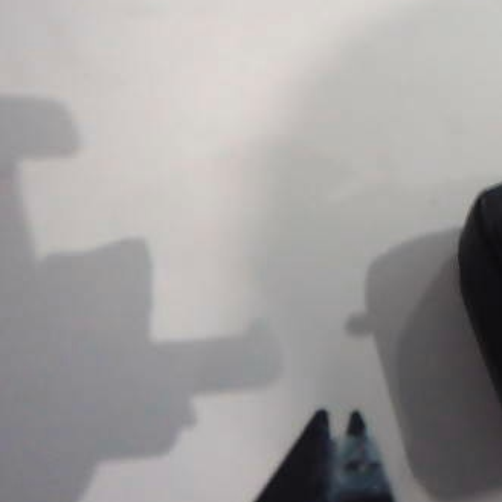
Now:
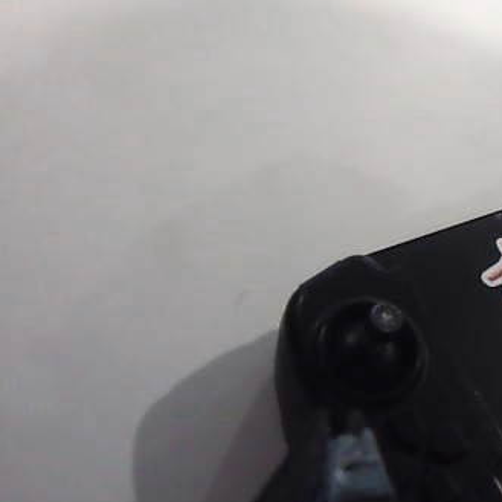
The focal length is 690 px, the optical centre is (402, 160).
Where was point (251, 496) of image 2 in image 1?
[438, 324]
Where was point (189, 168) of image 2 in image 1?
[401, 113]
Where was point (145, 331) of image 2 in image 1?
[372, 213]
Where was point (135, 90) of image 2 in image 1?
[365, 55]
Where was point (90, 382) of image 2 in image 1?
[338, 236]
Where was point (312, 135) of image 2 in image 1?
[488, 100]
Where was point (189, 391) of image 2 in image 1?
[400, 254]
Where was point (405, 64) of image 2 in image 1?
out of view
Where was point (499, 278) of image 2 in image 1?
out of view
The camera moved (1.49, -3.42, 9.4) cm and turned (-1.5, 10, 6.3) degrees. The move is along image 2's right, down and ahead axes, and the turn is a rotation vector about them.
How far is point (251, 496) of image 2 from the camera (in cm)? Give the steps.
Same point in image 1: (438, 324)
Lens distortion: small
Without the rotation = (438, 324) rotated by (1.5, -10, -6.3) degrees = (334, 307)
Shift in y = 307 - 496 = -189 px
Pixels from centre = 307 - 160 = 147 px
Depth = (focal length · move down - pixels from centre · move ahead) / shift = (690 · (-3.42) - 147 · 9.4) / (-189) = (-2359.8 - 1381.8) / (-189) = -3741.6 / (-189) = 19.8 cm
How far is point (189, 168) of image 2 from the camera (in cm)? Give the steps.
Same point in image 1: (401, 113)
Lens distortion: small
Without the rotation = (401, 113) rotated by (1.5, -10, -6.3) degrees = (273, 101)
Shift in x = 273 - 189 = 84 px
Pixels from centre = 273 - 402 = -129 px
Depth = (focal length · move right - pixels from centre · move ahead) / shift = (690 · 1.49 - (-129) · 9.4) / 84 = (1028.1 - (-1212.6)) / 84 = 2240.7 / 84 = 26.7 cm
